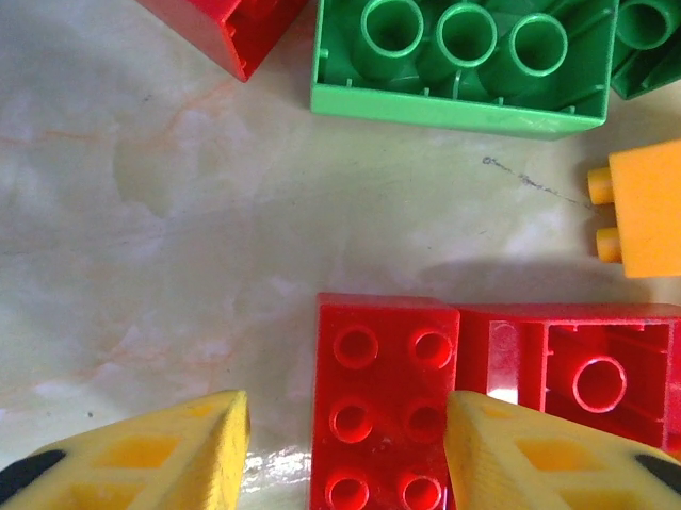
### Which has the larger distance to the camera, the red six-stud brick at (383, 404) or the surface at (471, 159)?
surface at (471, 159)

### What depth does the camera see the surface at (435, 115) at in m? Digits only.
0.094

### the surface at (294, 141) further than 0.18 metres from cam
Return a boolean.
False

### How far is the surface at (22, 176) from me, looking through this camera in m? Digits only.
0.101

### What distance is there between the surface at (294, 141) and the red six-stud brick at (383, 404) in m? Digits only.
0.066

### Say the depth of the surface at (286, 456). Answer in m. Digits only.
0.111

